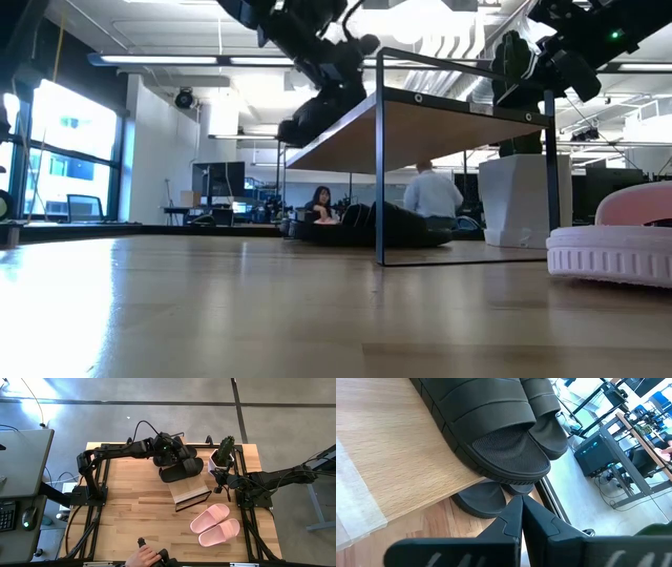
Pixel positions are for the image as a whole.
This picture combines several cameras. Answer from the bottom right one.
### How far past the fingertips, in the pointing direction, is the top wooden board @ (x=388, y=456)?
3.0 cm

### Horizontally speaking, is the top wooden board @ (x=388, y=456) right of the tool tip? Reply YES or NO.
NO

